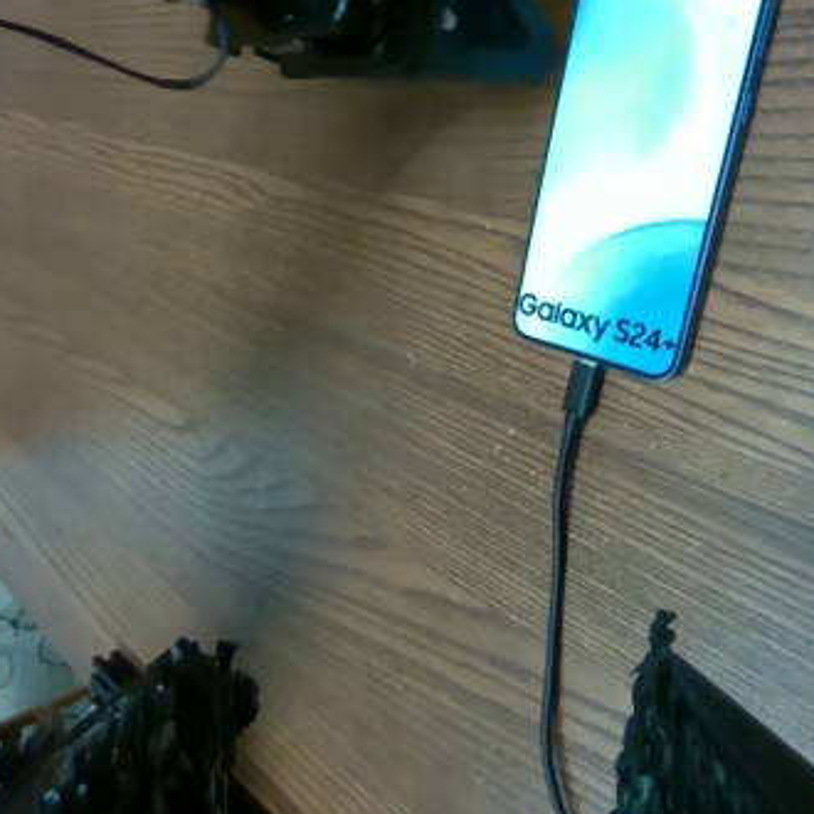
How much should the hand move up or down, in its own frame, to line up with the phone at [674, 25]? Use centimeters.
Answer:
Go 7.3 cm up.
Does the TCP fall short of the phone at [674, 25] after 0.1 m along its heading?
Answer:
Yes.
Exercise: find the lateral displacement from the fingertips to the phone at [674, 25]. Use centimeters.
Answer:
Maybe 7.9 cm right.
